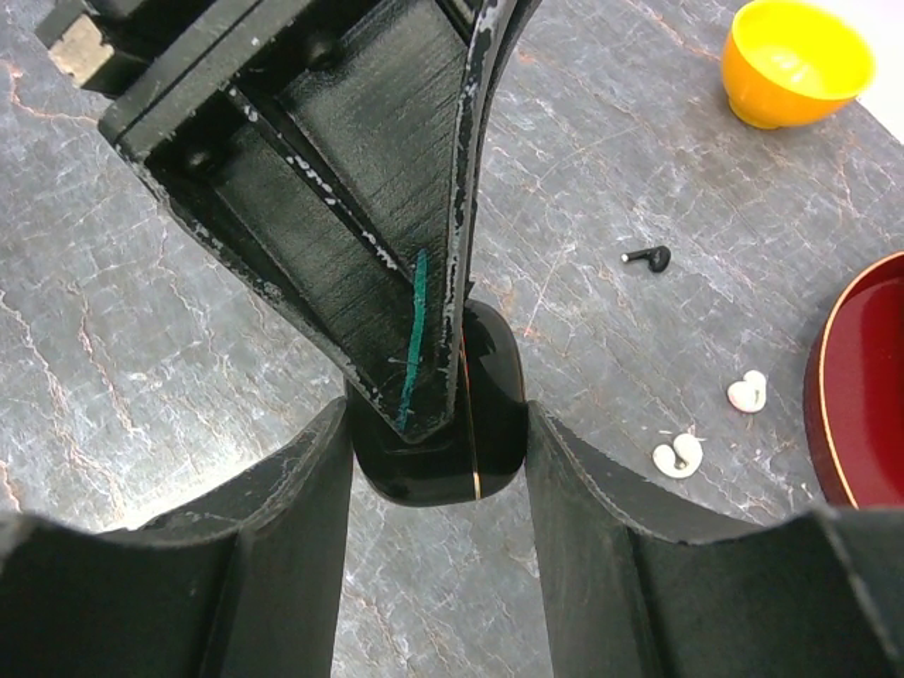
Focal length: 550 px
**How far ahead of the fingertips, along the gripper's axis, is the red plate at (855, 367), in mm? Tell me briefly.**
Close to 135 millimeters.

**Would the gripper have to move left or right to meet the red plate? Tell me briefly.**
I'm going with right.

